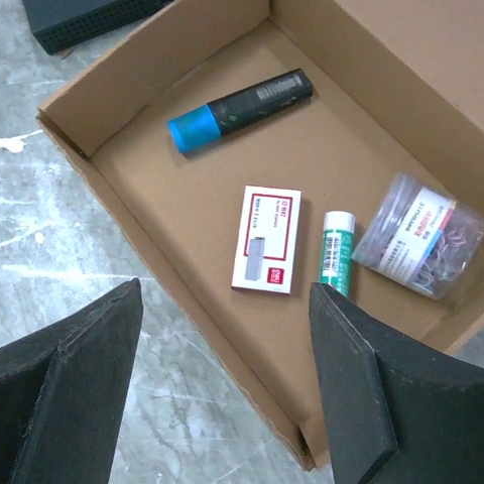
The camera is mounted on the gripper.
### Width of the marker at <233, 111> please. Use inches.
The marker at <233, 111> is roughly 1.0 inches across.

### Estimate the physical length of the marker at <233, 111> from the picture. Use inches.
The real-world length of the marker at <233, 111> comes to approximately 4.1 inches.

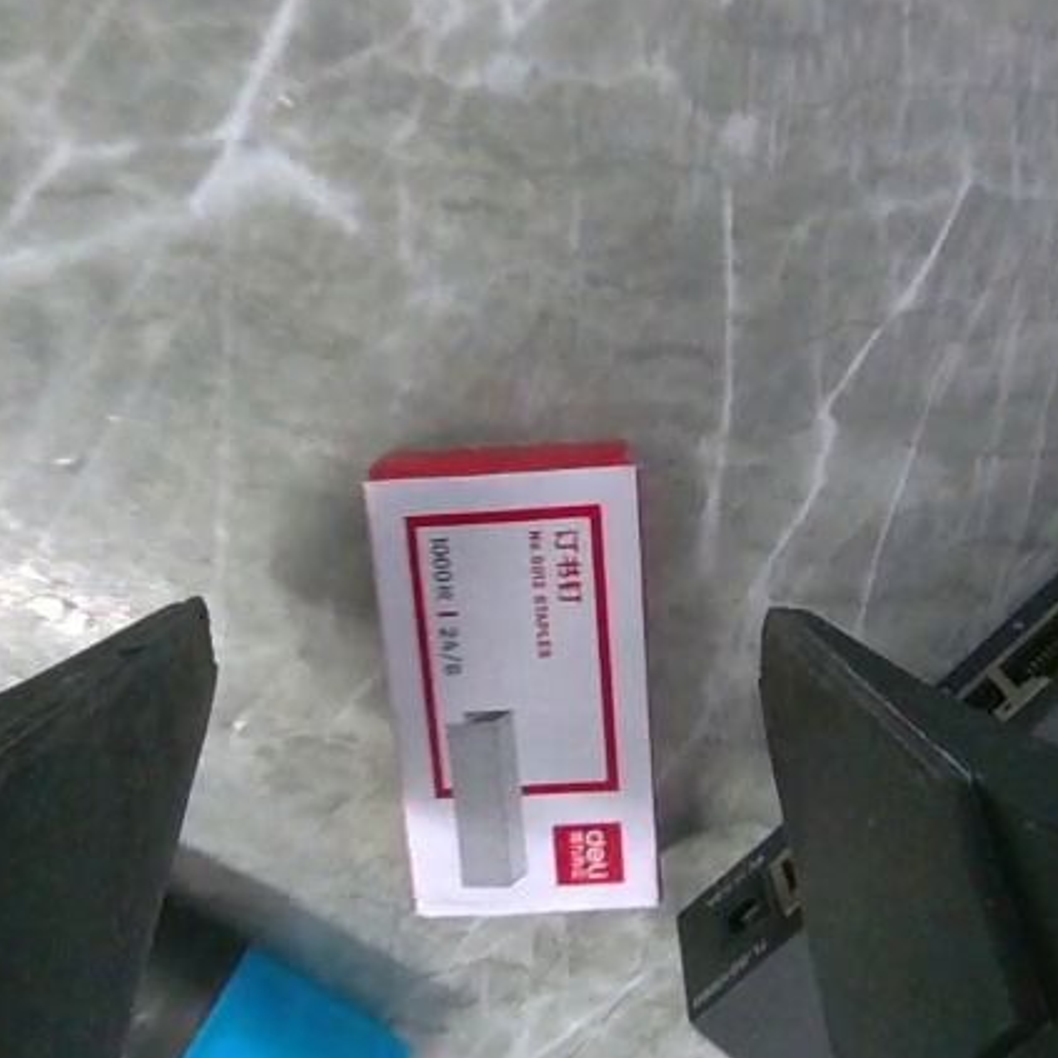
### Width of the small red-and-white carton please. Use inches.
The small red-and-white carton is roughly 1.4 inches across.

### Estimate the physical length of the small red-and-white carton from the picture. Use inches.
The real-world length of the small red-and-white carton comes to approximately 2.7 inches.

